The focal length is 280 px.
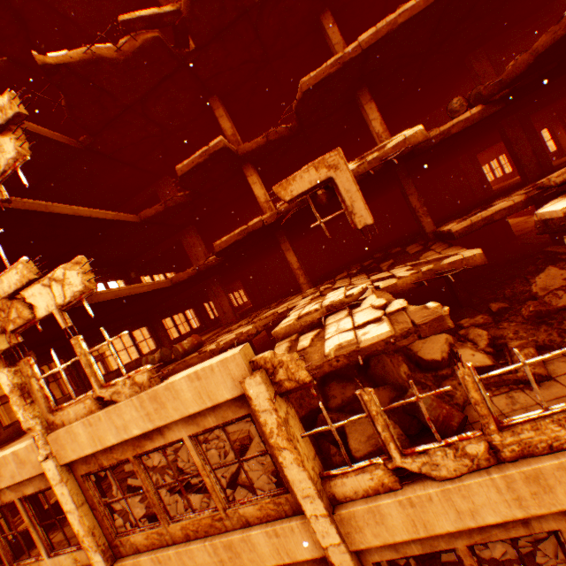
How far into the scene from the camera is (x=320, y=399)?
657 cm

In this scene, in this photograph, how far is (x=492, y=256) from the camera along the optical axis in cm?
1491

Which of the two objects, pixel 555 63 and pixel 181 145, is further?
pixel 181 145

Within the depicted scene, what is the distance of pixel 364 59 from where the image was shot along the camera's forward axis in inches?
340

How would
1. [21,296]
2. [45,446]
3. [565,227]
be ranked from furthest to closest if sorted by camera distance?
[21,296] → [45,446] → [565,227]

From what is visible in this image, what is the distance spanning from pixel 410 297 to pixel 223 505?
12.8 meters

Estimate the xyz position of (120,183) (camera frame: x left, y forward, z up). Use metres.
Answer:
(8.05, 14.04, 4.94)

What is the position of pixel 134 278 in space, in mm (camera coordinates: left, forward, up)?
(8686, 16594, 285)

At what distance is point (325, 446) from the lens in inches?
226

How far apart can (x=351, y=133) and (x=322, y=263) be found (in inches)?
315

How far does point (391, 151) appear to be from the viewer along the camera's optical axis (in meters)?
6.94

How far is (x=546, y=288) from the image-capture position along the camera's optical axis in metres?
6.91

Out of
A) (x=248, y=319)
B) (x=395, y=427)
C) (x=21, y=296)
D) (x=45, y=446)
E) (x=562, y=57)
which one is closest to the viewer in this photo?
(x=395, y=427)

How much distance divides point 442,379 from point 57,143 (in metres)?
14.0

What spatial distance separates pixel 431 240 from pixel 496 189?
10.0 meters

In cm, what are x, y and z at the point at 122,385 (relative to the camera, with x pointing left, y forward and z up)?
(303, 535, -193)

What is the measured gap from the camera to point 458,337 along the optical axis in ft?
24.7

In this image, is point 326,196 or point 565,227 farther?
point 326,196

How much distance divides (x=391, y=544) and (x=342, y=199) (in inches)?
246

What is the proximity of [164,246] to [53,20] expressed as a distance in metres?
9.35

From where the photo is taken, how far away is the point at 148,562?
5609 millimetres

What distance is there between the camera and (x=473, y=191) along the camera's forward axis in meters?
16.4

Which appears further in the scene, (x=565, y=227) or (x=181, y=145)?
(x=181, y=145)
